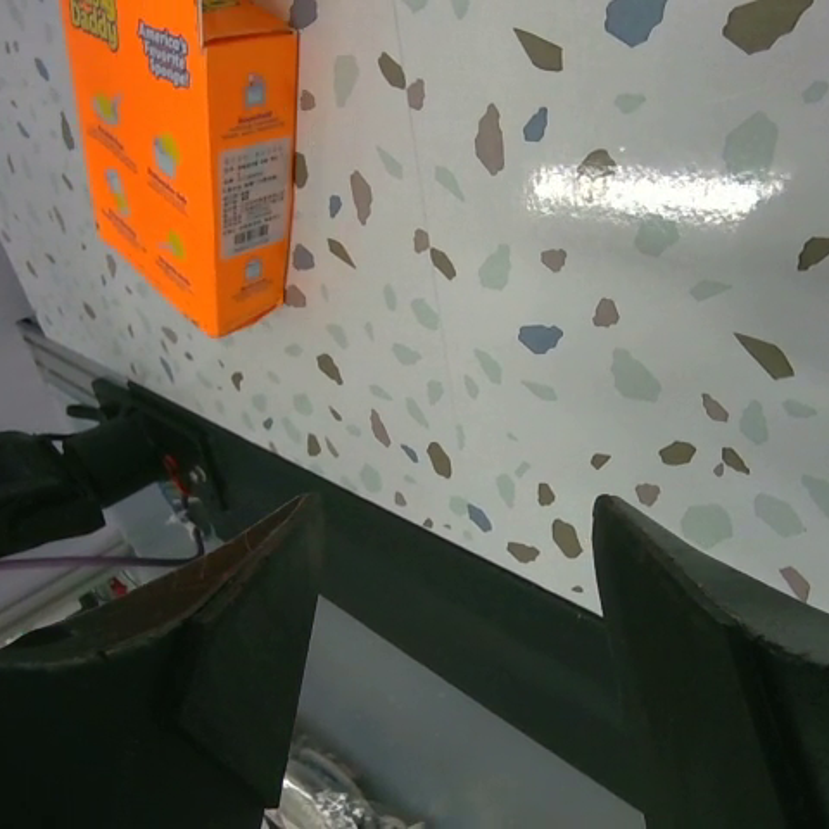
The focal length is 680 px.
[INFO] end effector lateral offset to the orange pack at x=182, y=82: 9.9 centimetres left
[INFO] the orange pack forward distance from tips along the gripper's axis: 16.5 centimetres
